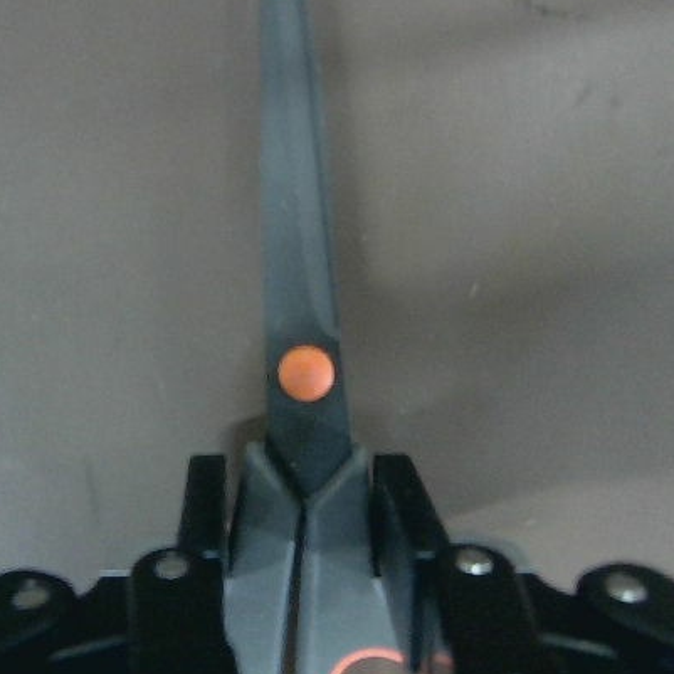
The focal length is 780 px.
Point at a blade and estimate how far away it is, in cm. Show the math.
Pixel: (306, 432)
Opposite edges: (263, 201), (327, 196)
Apparent size = √((327 − 263)² + (201 − 196)²) = 64 px
True size ≈ 1.2 cm
Depth = focal length × true size / apparent size = 780 × 1.2 / 64 = 14.6 cm
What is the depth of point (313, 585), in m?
0.144
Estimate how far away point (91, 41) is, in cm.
14.8
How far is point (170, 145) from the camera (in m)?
0.151
